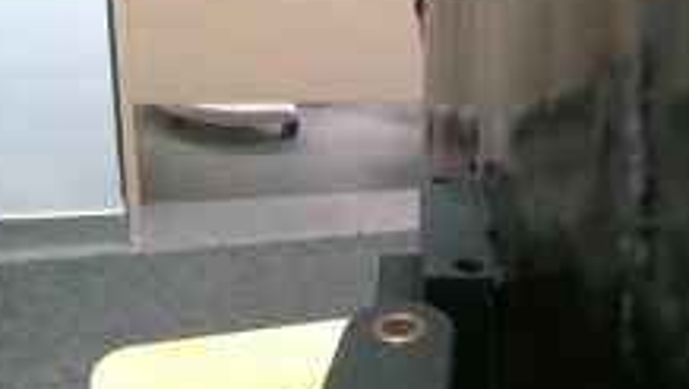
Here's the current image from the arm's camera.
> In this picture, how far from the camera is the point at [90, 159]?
Somewhere near 1.516 m.
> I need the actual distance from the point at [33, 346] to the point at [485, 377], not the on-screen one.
Somewhere around 1.382 m.
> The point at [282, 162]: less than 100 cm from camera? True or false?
False
